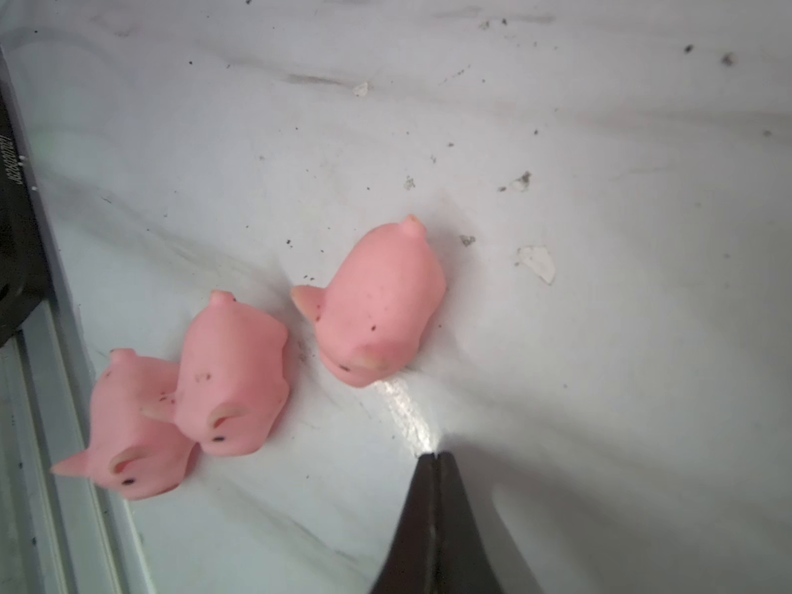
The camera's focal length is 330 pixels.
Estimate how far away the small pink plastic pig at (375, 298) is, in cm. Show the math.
True size ≈ 3.4 cm
Opposite edges: (352, 250), (407, 363)
Size in pixels = sqrt((407 - 352)^2 + (363 - 250)^2) = 126 px
Distance from the camera = focal length * true size / size in pixels = 330 * 3.4 / 126 = 8.9 cm
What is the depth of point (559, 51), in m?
0.109
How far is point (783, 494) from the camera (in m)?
0.075
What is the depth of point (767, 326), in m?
0.081
